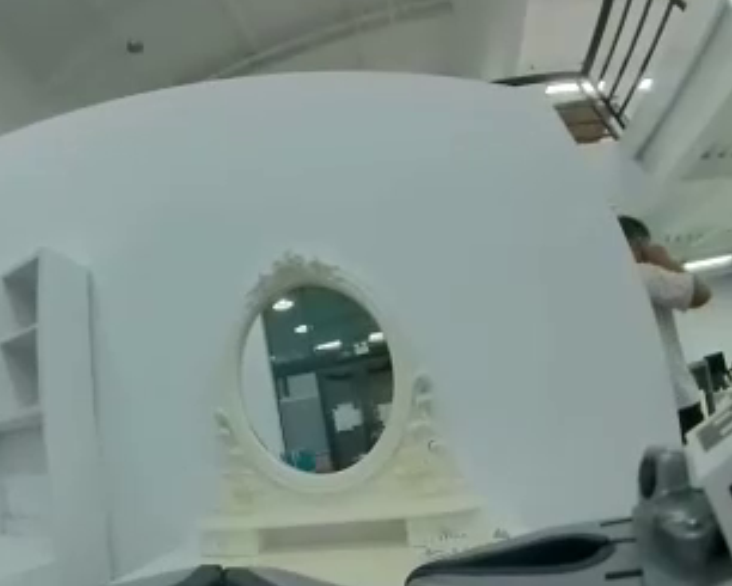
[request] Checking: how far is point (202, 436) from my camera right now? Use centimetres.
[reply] Maybe 97 centimetres.
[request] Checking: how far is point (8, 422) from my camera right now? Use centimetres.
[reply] About 81 centimetres from the camera.
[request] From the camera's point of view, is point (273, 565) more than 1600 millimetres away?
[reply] No
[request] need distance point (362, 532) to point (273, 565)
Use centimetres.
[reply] Close to 25 centimetres.
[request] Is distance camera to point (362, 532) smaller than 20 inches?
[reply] No
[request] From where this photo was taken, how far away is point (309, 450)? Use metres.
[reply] Estimated at 0.97 metres.
